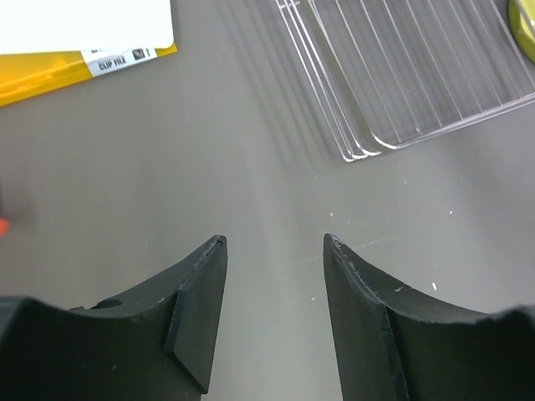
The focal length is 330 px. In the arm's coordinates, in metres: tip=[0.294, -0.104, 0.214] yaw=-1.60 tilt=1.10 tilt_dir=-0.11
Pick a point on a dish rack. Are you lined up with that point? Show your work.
Dish rack: at (398, 74)
Where the gripper would land if lowered straight down: (245, 261)
Gap right in the picture ≈ 0.184 m
Gap up in the picture ≈ 0.230 m
Picture right, in the arm's axes = (cos(yaw), sin(yaw)) = (cos(-1.60), sin(-1.60)) = (-0.029, -1.000)
Picture up, in the arm's axes = (-sin(yaw), cos(yaw)) = (1.000, -0.029)
Move = gap right * picture right + gap up * picture up = 0.184 * (-0.029, -1.000) + 0.230 * (1.000, -0.029) = (0.225, -0.191) m
Goal = tip + move = (0.294, -0.104) + (0.225, -0.191) = (0.519, -0.295) m
Distance to move = sqrt(0.225^2 + (-0.191)^2) = 0.295 m
Lined up (within 0.02 m)? 0.295 >= 0.02, so no
